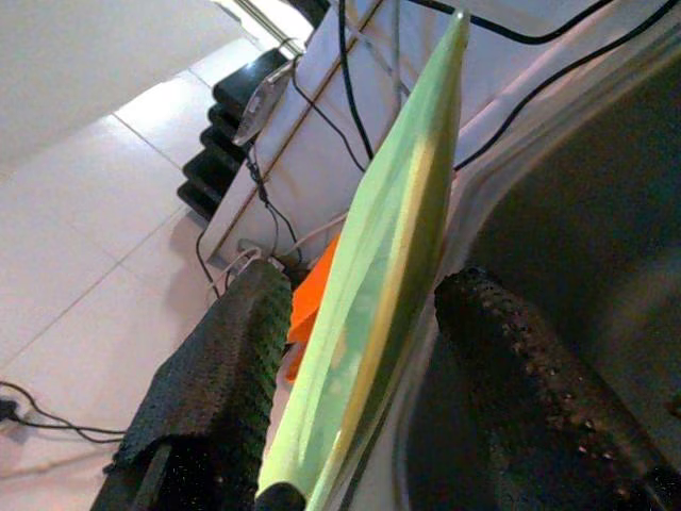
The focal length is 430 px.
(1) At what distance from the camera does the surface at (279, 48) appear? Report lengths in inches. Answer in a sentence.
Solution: From the viewpoint of this photo, the surface at (279, 48) is 30 inches away.
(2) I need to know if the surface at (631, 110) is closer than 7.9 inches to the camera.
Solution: no
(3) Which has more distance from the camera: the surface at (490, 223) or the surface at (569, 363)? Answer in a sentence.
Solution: Ranking the surface at (569, 363) and the surface at (490, 223) by depth, the farther comes out as the surface at (490, 223).
